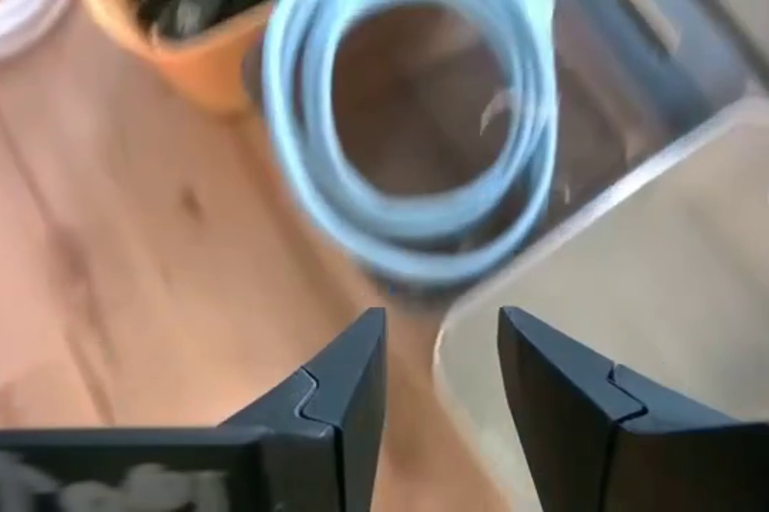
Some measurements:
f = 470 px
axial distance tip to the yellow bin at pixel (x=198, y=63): 5 in
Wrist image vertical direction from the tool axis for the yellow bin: up
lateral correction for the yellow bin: left 4 in
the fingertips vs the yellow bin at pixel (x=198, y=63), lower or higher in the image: lower
